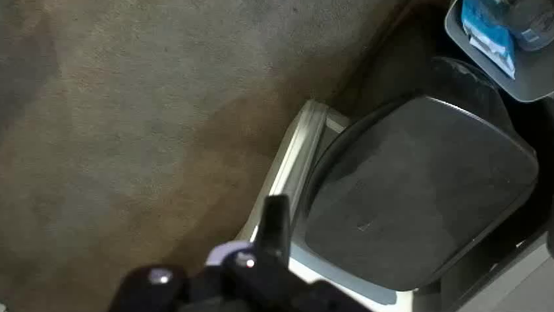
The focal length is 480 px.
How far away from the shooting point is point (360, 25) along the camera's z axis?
118.1cm

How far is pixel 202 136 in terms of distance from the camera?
148.2 centimetres

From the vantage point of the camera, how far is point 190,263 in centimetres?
181.4

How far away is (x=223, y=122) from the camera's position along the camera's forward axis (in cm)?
143.7

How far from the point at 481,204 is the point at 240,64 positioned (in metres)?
0.797

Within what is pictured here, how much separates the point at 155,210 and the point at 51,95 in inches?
18.76

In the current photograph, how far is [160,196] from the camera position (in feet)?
5.445

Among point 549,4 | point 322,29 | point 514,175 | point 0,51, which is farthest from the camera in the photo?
point 0,51

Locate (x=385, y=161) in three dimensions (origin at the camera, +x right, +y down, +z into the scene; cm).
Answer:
(16.4, 0.8, 71.7)

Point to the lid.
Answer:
(419, 193)

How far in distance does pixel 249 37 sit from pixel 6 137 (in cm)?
91.9

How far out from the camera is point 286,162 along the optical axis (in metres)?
1.083

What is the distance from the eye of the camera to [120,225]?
178.0 cm

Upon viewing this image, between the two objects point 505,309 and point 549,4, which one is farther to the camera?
point 549,4

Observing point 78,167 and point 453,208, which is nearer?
point 453,208

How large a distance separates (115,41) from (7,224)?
96.6cm

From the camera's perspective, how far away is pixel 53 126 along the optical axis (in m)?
1.595

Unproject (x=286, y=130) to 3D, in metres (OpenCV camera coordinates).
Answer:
(0.029, -0.072, 1.403)
